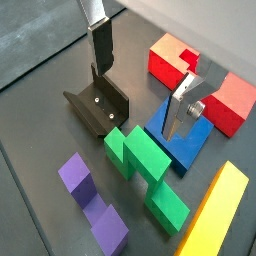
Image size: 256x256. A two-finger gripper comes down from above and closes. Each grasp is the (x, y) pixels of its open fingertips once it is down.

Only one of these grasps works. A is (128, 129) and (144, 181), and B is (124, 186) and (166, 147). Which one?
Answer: B

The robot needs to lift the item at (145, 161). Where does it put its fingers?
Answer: [[122, 179], [165, 149]]

